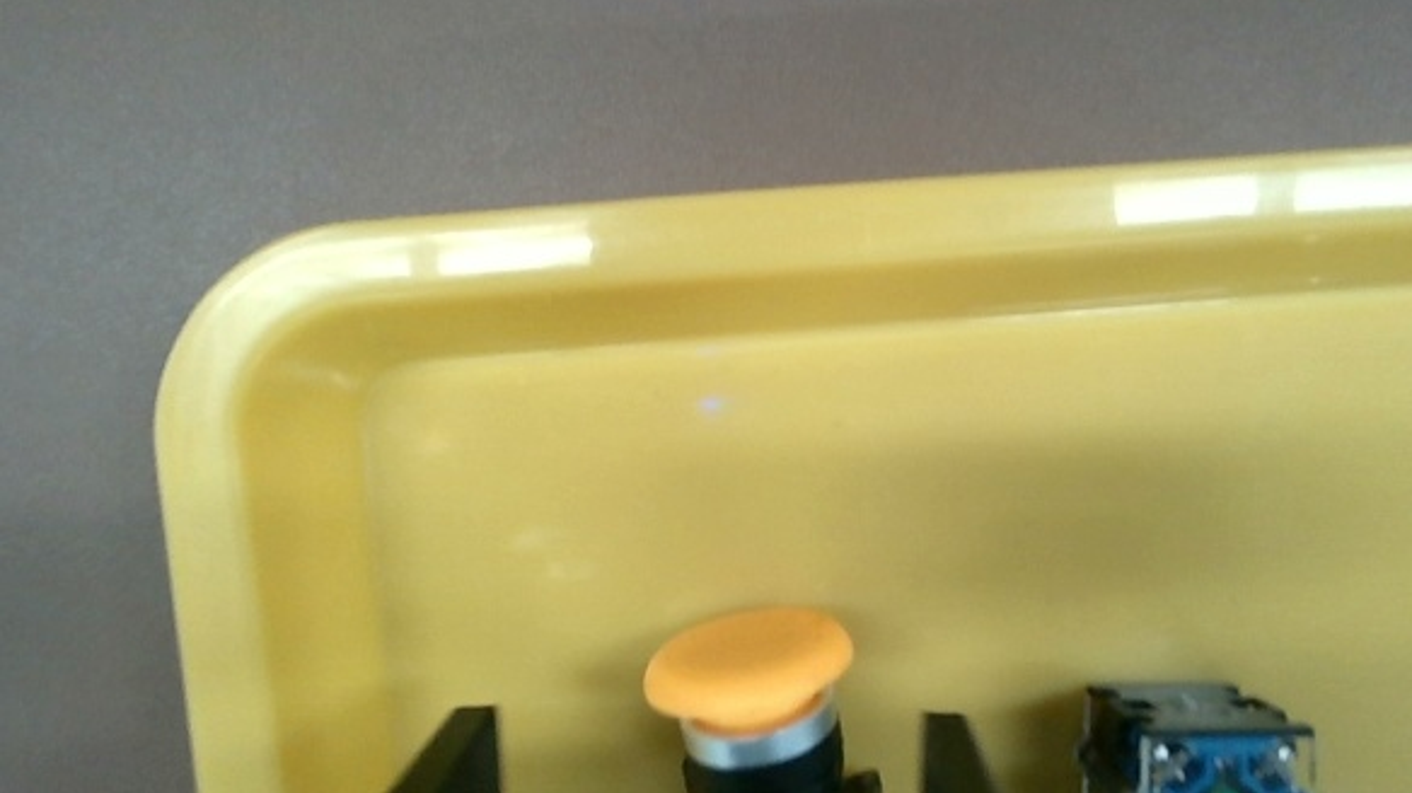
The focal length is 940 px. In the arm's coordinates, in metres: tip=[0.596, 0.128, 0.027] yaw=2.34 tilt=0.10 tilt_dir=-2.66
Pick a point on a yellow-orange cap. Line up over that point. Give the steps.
Yellow-orange cap: at (753, 682)
Where the gripper would land: (718, 752)
Offset right in the picture ≈ 0.007 m
Offset up in the picture ≈ 0.013 m
Picture right, in the arm's axes = (cos(yaw), sin(yaw)) = (cos(2.34), sin(2.34)) = (-0.696, 0.718)
Picture up, in the arm's axes = (-sin(yaw), cos(yaw)) = (-0.718, -0.696)
Move = offset right × picture right + offset up × picture up = 0.007 × (-0.696, 0.718) + 0.013 × (-0.718, -0.696) = (-0.014, -0.004) m
New position = tip + move = (0.596, 0.128) + (-0.014, -0.004) = (0.582, 0.124) m
Length of the move = √((-0.014)² + (-0.004)²) = 0.015 m
Already lined up (within 0.02 m)? 0.015 < 0.02, so yes
